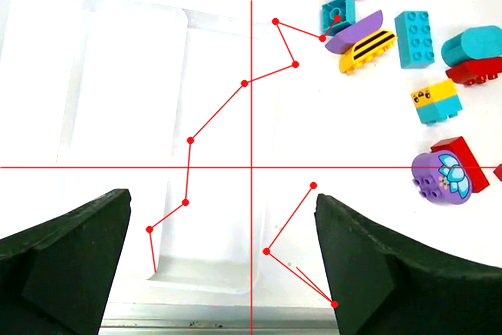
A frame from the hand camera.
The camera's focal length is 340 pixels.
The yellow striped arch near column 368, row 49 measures 0.024 meters across.
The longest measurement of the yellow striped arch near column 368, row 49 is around 0.068 meters.
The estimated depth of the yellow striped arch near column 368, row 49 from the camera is 0.370 meters.
